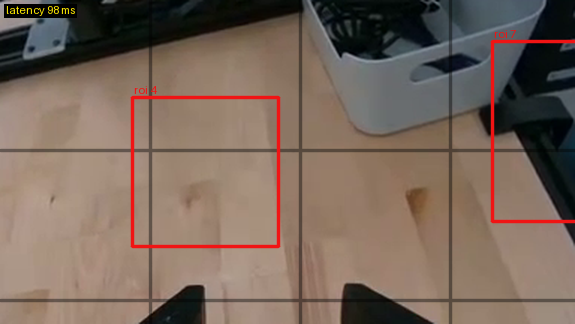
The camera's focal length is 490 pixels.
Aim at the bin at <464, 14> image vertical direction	up
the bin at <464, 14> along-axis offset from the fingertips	35.6 cm
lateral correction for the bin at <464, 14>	right
